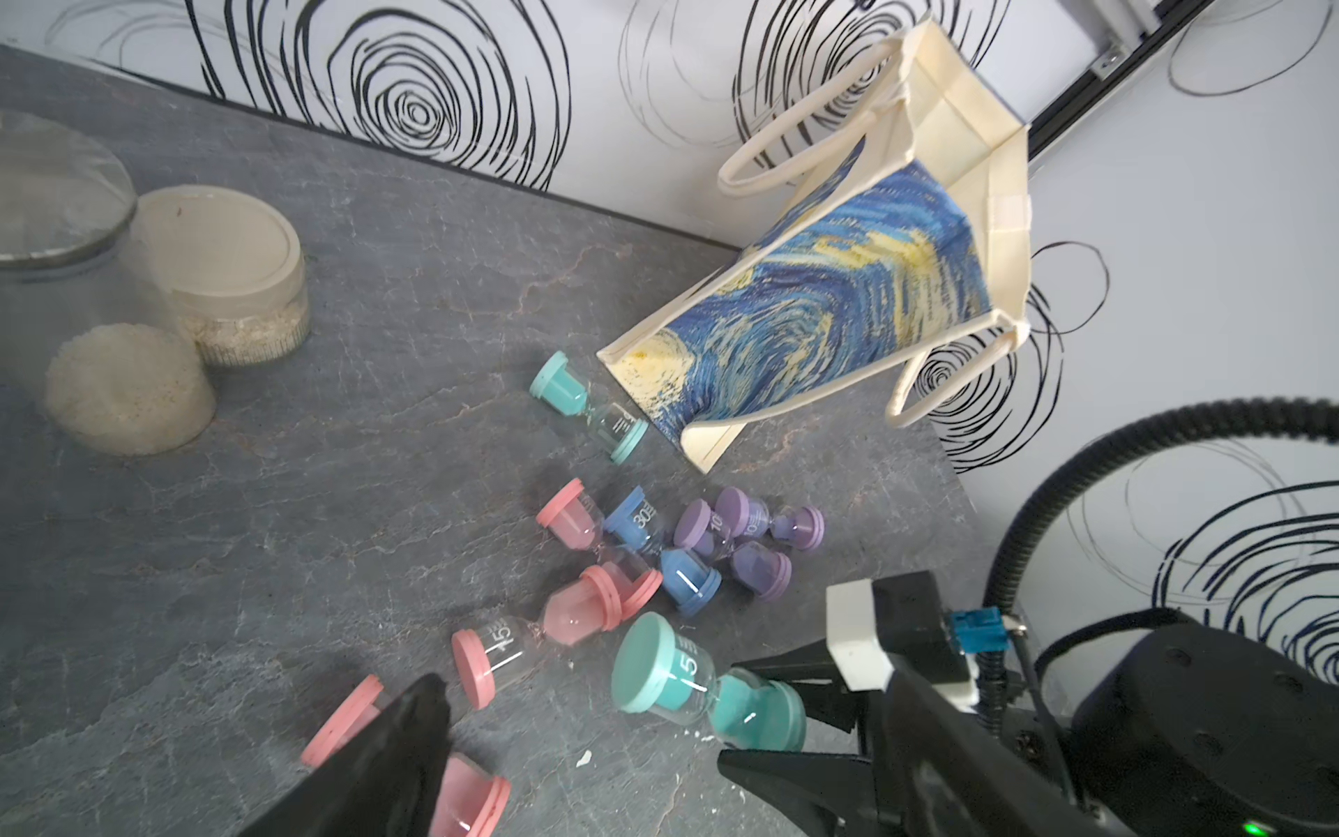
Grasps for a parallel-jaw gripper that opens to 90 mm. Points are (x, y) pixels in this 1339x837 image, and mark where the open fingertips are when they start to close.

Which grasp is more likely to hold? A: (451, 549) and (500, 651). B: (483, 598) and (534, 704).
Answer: B

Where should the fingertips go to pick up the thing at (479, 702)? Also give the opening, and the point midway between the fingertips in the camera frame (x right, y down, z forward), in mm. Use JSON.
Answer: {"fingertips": [[522, 601], [550, 675]], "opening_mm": 49, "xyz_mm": [-89, 137, 320]}

